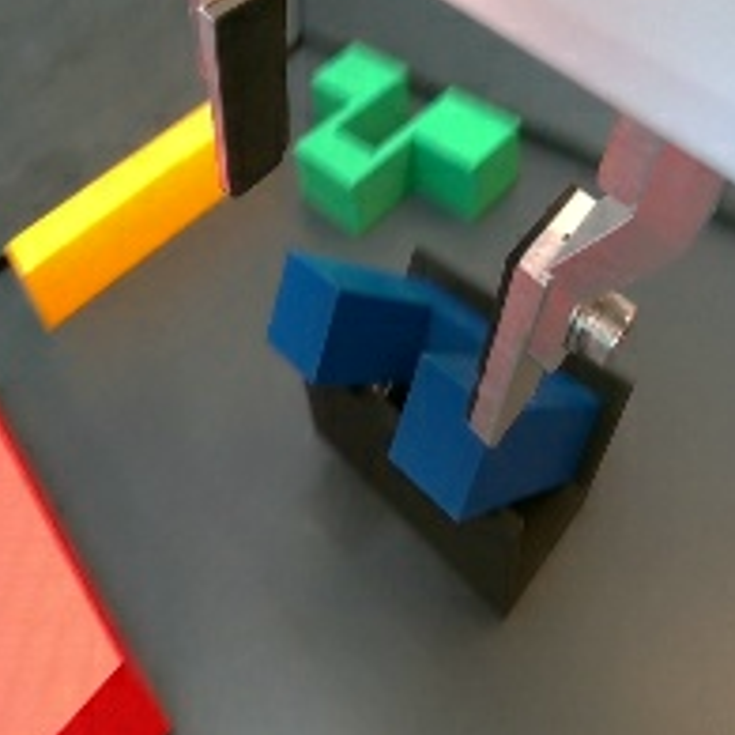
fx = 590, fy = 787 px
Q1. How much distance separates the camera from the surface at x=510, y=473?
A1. Its depth is about 8.1 in.

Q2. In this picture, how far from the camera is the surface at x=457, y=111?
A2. Maybe 15.6 in.

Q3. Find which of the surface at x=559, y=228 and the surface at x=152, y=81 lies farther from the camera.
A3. The more distant is the surface at x=152, y=81.

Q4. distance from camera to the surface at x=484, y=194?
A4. Its depth is about 15.1 in.

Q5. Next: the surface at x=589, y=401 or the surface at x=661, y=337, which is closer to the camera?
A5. That's the surface at x=589, y=401.

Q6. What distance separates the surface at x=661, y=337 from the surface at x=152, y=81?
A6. It's about 15.9 in.

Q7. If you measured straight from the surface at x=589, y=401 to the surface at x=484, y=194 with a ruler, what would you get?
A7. It's about 6.4 in.

